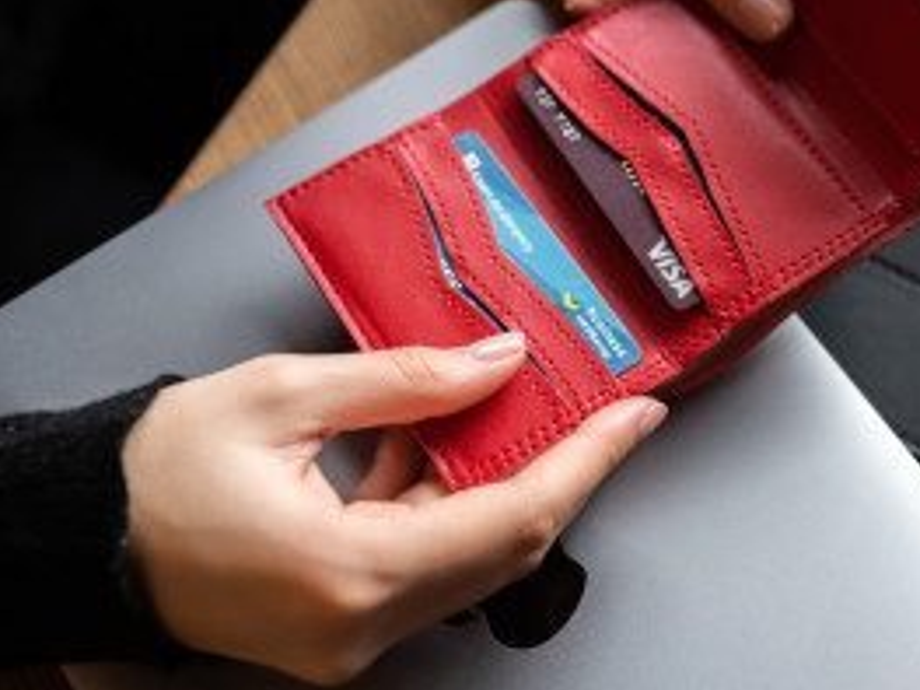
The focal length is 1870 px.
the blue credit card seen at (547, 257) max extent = 7.9 cm
